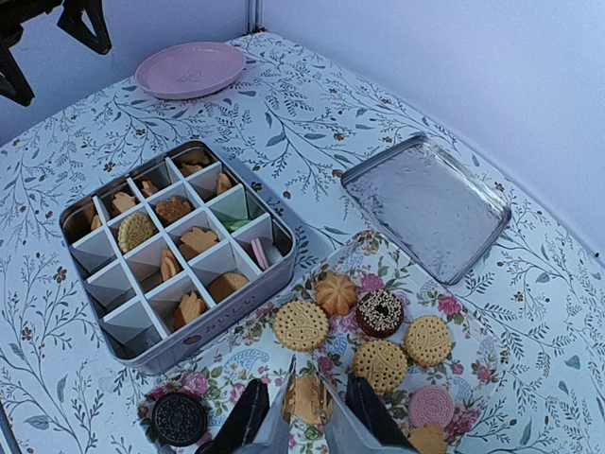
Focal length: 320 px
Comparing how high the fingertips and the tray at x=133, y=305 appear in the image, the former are lower.
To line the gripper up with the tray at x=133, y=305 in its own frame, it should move 13.7 cm to the left and 6.9 cm down.
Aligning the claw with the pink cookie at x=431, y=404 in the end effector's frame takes 11.1 cm to the right and 15.6 cm down.
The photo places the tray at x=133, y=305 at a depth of 22.9 cm.
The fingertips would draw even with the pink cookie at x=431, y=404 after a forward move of 8.5 cm.
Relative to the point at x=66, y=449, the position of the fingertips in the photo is higher.
